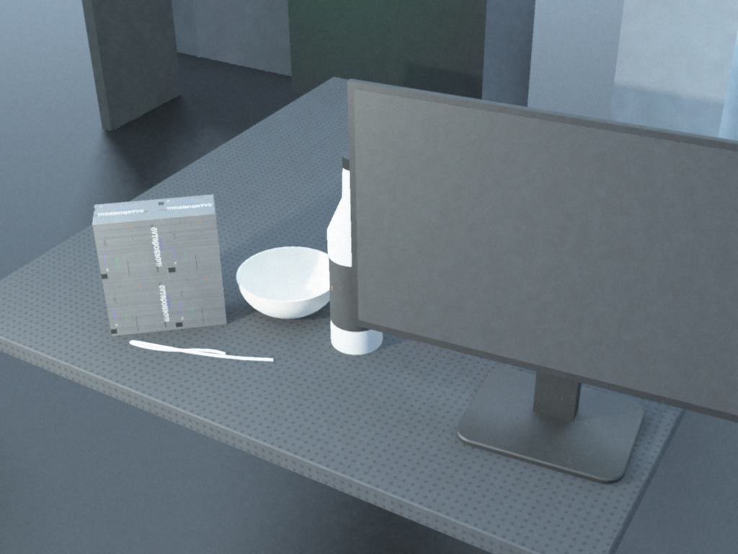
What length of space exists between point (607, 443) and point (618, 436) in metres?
0.02

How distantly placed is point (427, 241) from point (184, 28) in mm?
3468

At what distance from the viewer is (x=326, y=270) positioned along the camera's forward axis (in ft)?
5.33

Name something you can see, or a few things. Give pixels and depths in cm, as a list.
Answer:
- bowl (285,281): 164.4 cm

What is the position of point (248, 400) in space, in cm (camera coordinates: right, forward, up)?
(-16.5, 140.9, -16.9)

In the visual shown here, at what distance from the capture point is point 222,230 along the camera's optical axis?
1.81m

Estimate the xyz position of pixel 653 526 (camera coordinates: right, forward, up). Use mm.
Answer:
(590, 2136, -518)

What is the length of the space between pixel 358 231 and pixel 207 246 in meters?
0.27

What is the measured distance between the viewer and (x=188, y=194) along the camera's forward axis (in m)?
1.93

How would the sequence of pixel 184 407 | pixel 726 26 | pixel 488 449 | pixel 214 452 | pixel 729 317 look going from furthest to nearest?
pixel 726 26 > pixel 214 452 > pixel 184 407 > pixel 488 449 > pixel 729 317

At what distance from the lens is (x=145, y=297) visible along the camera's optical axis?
1.51m

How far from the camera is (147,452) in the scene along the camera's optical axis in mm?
2345

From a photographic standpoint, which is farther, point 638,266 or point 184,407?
point 184,407

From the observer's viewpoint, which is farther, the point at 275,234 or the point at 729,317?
the point at 275,234

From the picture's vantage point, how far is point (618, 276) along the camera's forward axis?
120.2 centimetres

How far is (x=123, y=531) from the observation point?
7.022ft

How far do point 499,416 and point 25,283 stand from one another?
81.0cm

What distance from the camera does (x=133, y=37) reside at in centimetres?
382.3
